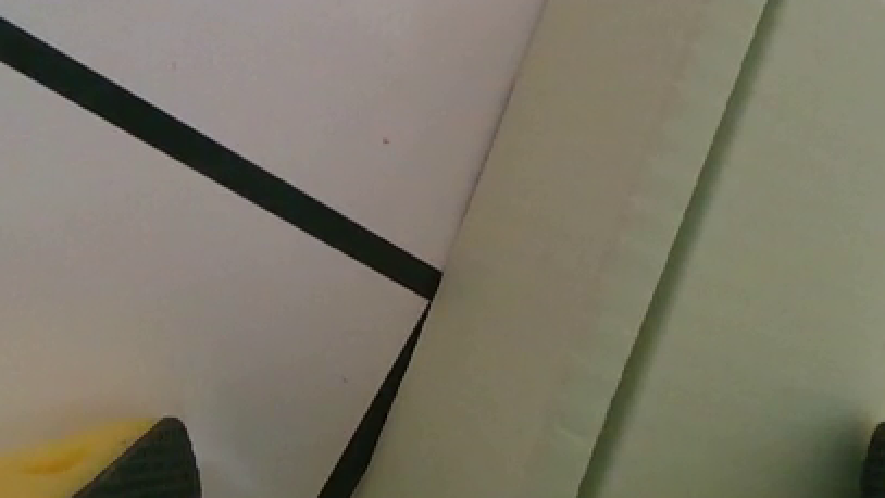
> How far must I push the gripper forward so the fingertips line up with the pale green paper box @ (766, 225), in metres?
approximately 0.006 m
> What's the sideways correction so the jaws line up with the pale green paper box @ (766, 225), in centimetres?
2.4 cm to the right
